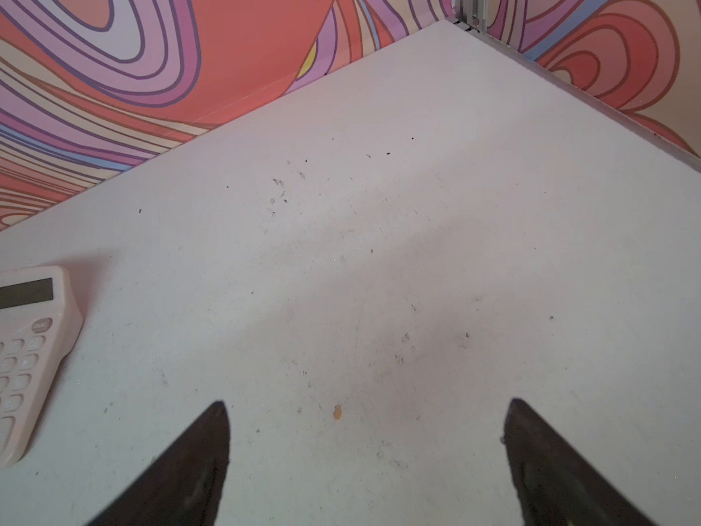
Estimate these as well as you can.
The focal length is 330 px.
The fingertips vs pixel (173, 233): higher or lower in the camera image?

The fingertips are lower in the camera image.

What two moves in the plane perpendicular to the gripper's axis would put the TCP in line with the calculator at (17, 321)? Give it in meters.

Move the gripper 0.298 m to the left and 0.110 m down.

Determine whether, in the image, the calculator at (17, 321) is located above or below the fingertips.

The calculator at (17, 321) appears above the fingertips in the image.

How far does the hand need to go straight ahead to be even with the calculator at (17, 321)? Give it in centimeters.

Approx. 16.6 cm.

